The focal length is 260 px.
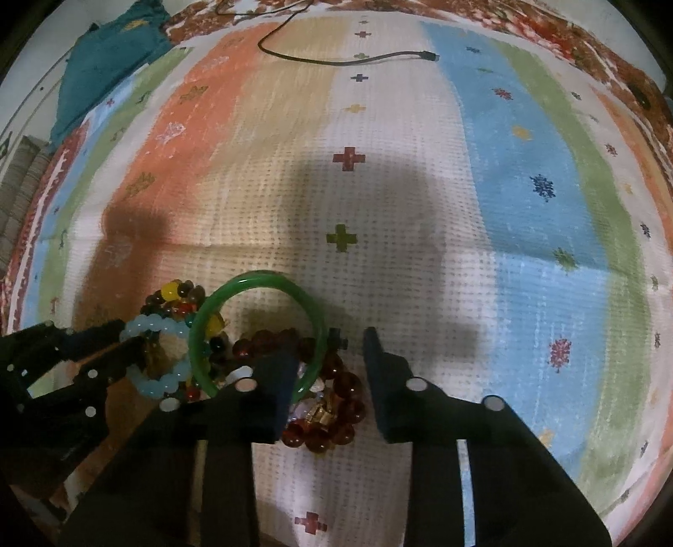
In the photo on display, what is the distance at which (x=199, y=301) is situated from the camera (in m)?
0.142

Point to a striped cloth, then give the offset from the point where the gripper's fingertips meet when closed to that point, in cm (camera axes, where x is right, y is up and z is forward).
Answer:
(421, 202), offset (4.8, 7.9, 1.1)

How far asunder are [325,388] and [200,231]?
127mm

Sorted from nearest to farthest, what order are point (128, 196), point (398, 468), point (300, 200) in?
point (398, 468) < point (300, 200) < point (128, 196)

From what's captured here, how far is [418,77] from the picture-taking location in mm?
179

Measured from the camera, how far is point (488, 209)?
135 mm

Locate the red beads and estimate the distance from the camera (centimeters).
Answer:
(345, 404), 11.6 centimeters

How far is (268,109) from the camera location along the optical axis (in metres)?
0.184

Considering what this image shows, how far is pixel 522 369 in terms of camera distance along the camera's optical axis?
0.109 meters

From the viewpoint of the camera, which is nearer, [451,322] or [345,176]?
[451,322]

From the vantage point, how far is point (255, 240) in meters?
0.148

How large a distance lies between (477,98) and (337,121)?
13.5 centimetres

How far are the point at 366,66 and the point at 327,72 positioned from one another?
0.040m

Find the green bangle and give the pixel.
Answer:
[253, 280]

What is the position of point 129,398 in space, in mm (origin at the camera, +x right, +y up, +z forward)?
(-149, -89, 126)

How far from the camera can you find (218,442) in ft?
0.178

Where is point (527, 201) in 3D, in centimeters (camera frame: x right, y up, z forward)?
(12.9, 5.0, 13.4)

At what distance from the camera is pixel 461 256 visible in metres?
0.126

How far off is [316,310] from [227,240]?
0.074m
